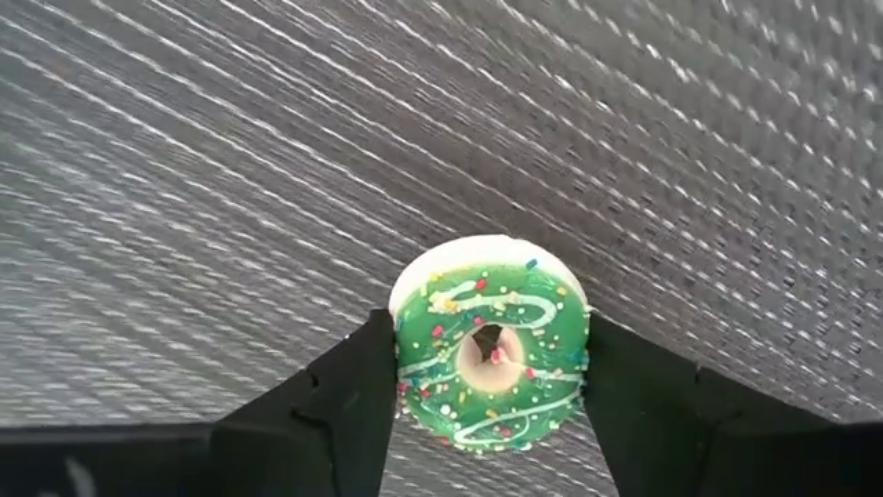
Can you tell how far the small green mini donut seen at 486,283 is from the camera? 89 mm
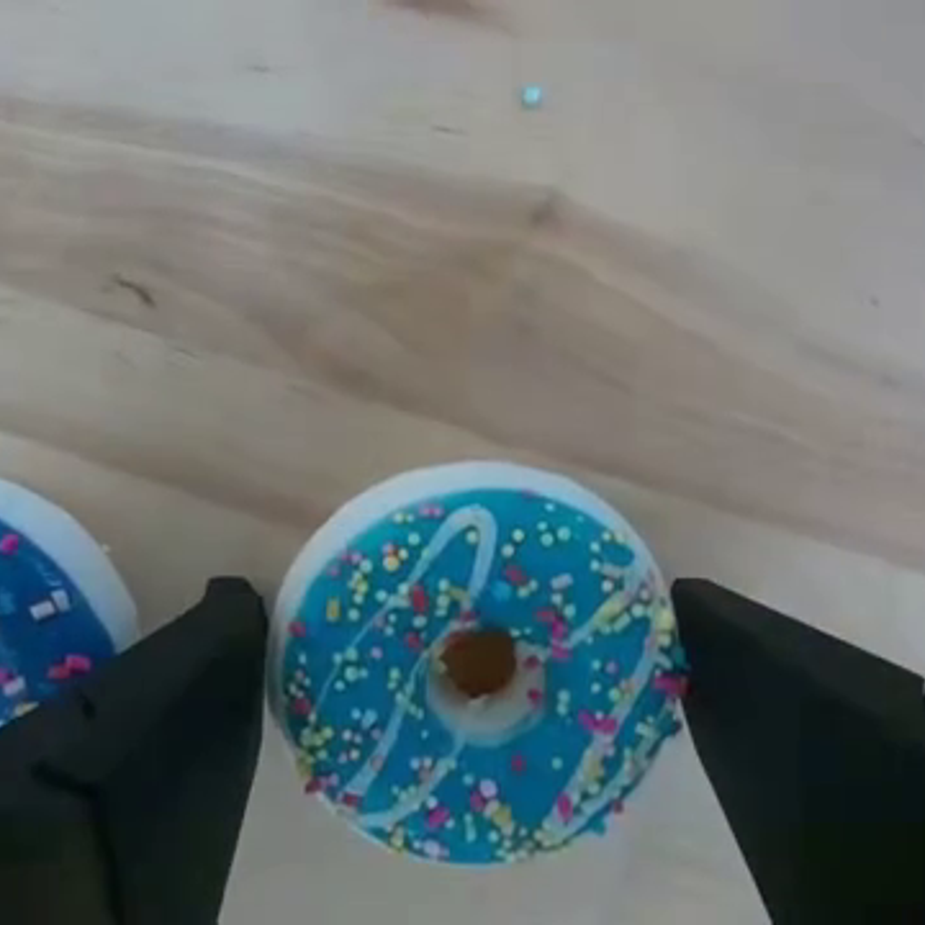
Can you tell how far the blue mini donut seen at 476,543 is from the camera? 84 mm
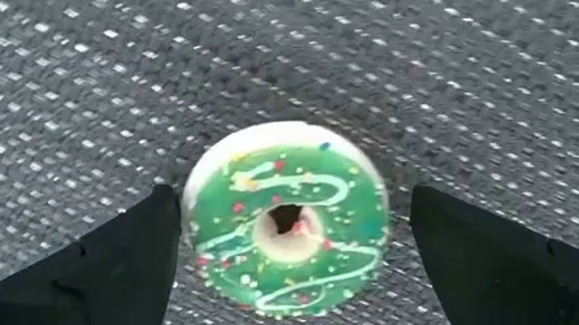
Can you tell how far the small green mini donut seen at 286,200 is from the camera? 89 mm
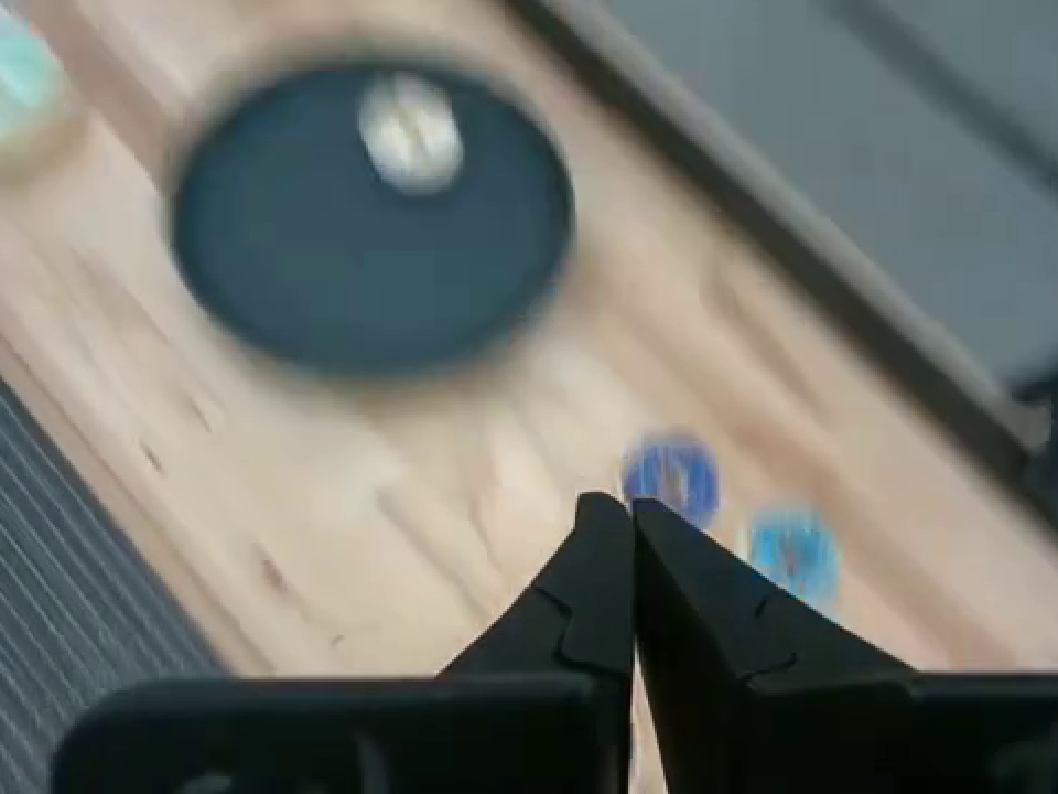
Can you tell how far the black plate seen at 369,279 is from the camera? 361 mm
